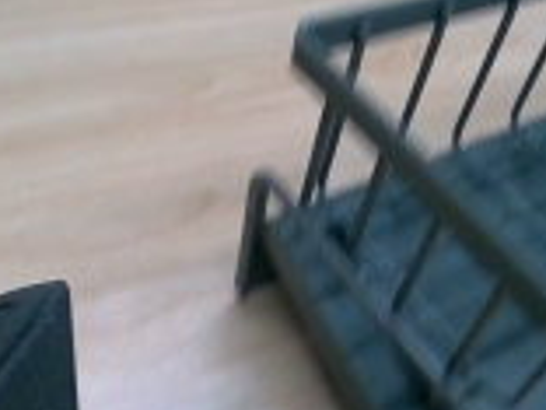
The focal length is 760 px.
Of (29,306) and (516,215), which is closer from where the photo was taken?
(29,306)

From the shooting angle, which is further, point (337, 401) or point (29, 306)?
point (337, 401)

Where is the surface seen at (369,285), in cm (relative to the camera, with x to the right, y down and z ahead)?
(2.7, 2.3, 21.7)

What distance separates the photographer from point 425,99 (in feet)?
1.13

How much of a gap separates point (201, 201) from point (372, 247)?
0.08 meters

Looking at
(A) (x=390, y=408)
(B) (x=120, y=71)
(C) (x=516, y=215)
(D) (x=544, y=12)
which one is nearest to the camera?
(A) (x=390, y=408)

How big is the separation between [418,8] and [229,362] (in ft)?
0.38

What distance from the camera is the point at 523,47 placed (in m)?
0.38

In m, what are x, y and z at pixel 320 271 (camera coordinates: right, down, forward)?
(0.013, 0.019, 0.218)

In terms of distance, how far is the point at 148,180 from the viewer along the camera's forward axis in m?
0.28

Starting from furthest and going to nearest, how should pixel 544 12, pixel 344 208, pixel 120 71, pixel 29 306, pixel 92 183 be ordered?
pixel 544 12, pixel 120 71, pixel 92 183, pixel 344 208, pixel 29 306

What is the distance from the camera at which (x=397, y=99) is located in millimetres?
339

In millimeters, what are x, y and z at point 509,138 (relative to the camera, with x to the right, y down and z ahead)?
(83, -23, 274)

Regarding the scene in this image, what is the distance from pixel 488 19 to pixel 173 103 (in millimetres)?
177

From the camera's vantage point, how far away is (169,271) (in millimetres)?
256

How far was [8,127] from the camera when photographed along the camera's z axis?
11.43 inches

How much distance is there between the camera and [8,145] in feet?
0.93

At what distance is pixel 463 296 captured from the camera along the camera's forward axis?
22.8 cm

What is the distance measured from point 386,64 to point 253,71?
0.207 ft

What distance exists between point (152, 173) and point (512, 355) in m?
0.14

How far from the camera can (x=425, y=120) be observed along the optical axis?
1.097ft

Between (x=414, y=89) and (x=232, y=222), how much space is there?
0.255 ft
